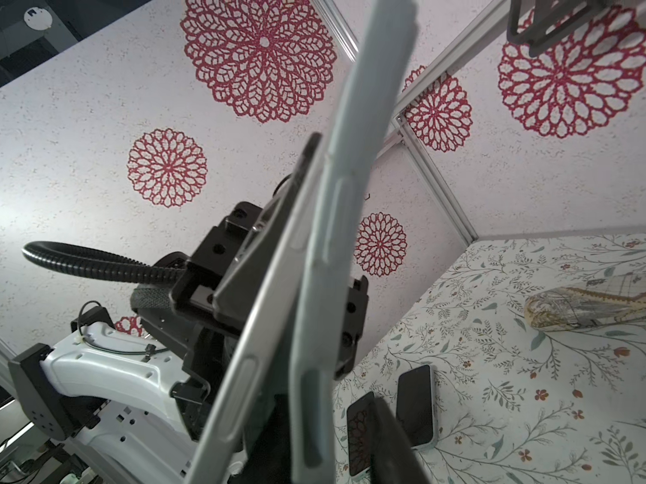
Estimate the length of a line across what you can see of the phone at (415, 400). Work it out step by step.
True span ≈ 14.0 cm
Endpoints: (413, 368), (418, 449)
Span in the image = √((418 − 413)² + (449 − 368)²) = 81 px
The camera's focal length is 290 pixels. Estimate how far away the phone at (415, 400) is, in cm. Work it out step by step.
Depth = focal length × true span / span in the image = 290 × 14.0 / 81 = 50.1 cm
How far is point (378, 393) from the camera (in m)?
0.58
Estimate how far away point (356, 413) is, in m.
0.56
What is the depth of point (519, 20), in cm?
42.0
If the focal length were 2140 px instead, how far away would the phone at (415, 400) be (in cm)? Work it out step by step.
Depth = focal length × true span / span in the image = 2140 × 14.0 / 81 = 369.9 cm
